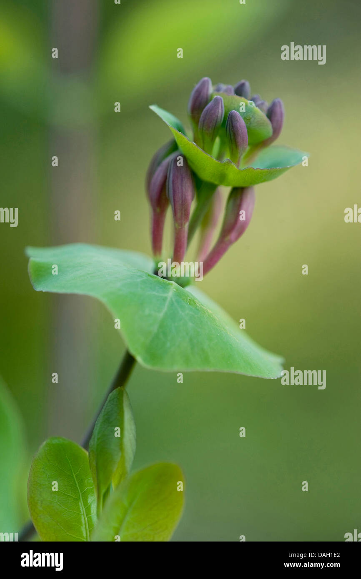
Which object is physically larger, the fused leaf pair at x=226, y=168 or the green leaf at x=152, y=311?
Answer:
The green leaf.
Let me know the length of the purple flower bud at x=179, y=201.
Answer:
2.4 cm.
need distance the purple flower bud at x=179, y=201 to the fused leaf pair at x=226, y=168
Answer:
1.3 cm.
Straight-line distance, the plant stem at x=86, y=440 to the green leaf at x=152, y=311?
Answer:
3.5 cm.
